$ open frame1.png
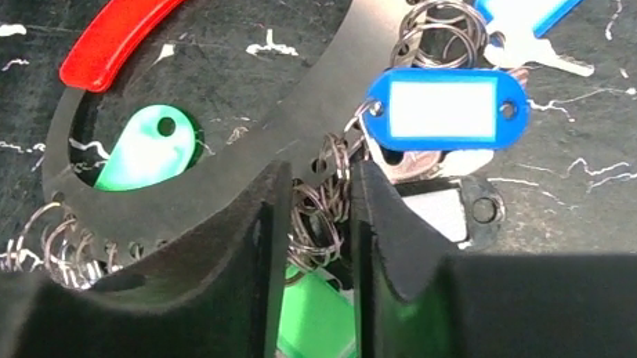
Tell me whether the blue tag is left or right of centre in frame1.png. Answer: Right.
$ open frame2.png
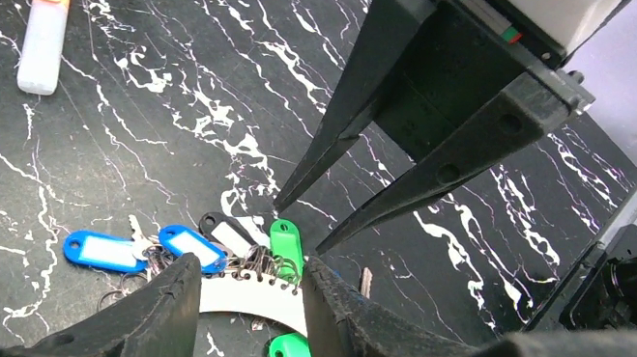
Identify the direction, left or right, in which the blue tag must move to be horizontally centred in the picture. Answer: Right.
